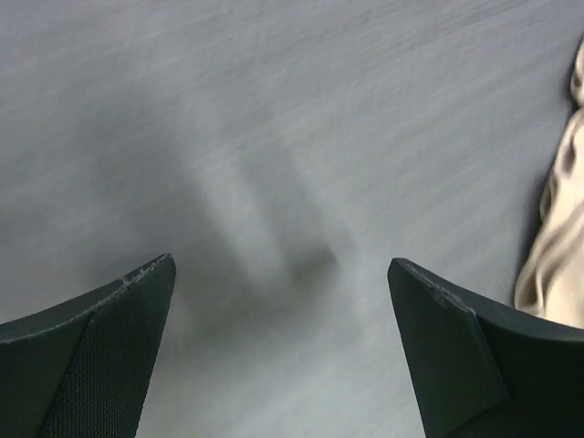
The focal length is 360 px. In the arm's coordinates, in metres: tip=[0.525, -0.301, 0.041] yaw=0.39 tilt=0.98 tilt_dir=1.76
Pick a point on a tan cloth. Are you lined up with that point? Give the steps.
Tan cloth: at (550, 282)
Where the gripper would land if lowered vertically: (274, 263)
Offset right in the picture ≈ 0.162 m
Offset up in the picture ≈ -0.015 m
Picture right, in the arm's axes = (cos(yaw), sin(yaw)) = (cos(0.39), sin(0.39)) = (0.925, 0.380)
Picture up, in the arm's axes = (-sin(yaw), cos(yaw)) = (-0.380, 0.925)
Move = offset right × picture right + offset up × picture up = 0.162 × (0.925, 0.380) + (-0.015) × (-0.380, 0.925) = (0.156, 0.048) m
New position = tip + move = (0.525, -0.301) + (0.156, 0.048) = (0.681, -0.253) m
Distance to move = √(0.156² + 0.048²) = 0.163 m
Lined up (within 0.02 m)? 0.163 ≥ 0.02, so no
